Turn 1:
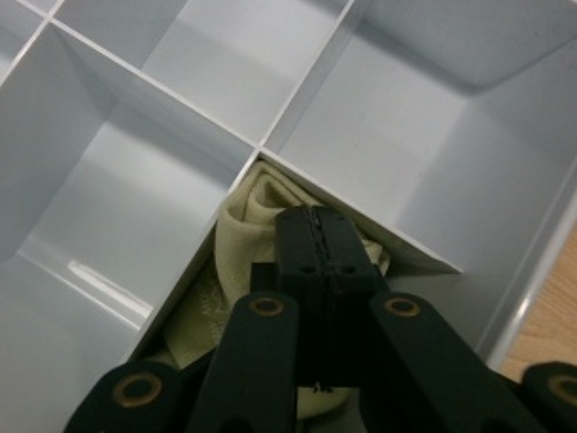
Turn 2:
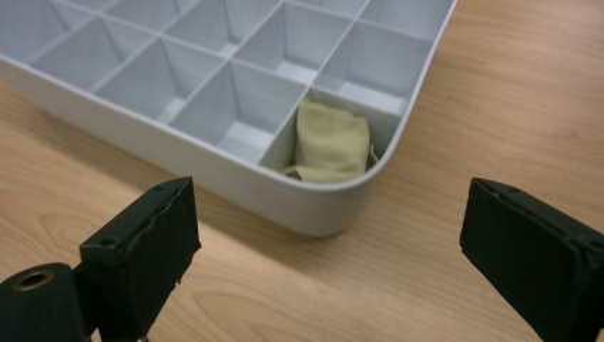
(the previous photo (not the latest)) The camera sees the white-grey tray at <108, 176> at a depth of 0.149 m.
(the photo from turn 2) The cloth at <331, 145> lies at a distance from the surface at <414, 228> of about 0.080 m.
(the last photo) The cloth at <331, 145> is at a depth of 0.180 m.
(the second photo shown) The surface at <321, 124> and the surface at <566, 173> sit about 0.184 m from each other.
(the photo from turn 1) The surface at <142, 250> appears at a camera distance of 0.148 m.
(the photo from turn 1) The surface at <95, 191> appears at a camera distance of 0.148 m.
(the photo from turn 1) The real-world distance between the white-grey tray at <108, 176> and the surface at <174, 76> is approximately 0.045 m.
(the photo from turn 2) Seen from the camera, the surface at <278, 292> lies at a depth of 0.183 m.
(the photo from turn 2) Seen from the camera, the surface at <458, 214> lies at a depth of 0.206 m.
